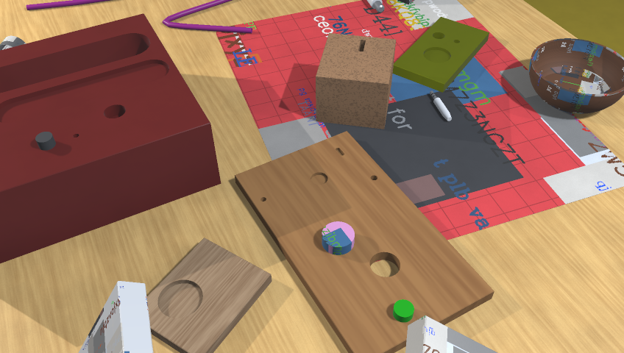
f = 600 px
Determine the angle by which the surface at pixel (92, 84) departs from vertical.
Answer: 89°.
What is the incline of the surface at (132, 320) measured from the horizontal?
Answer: 32°.
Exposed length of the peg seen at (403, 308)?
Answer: 7 mm.
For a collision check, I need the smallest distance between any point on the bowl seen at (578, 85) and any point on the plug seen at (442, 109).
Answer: 85 mm.
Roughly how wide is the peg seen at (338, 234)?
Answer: 25 mm.
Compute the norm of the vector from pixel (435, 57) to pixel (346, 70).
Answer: 136 mm.
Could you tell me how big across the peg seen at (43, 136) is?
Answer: 12 mm.
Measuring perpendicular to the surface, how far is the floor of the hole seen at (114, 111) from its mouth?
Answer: 11 mm.
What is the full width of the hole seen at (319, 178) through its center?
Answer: 15 mm.
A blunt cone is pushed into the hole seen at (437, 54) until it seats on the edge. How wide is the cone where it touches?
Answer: 28 mm.
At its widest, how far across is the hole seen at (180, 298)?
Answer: 32 mm.
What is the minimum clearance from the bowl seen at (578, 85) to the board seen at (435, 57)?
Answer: 63 mm.
